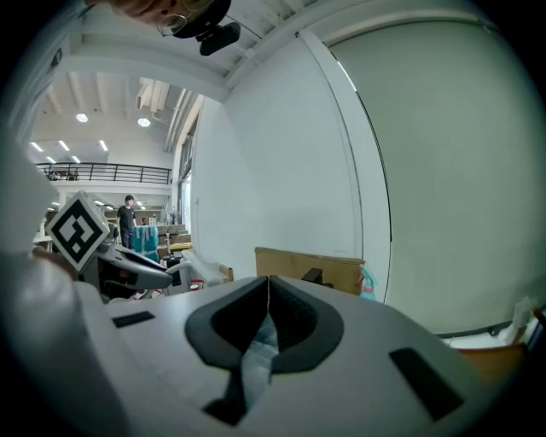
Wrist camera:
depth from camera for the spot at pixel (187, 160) 3.556 m
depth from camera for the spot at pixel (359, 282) 0.385 m
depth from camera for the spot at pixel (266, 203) 0.745 m
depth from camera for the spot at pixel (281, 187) 0.671 m
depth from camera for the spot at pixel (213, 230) 1.265 m
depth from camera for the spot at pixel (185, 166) 3.238 m
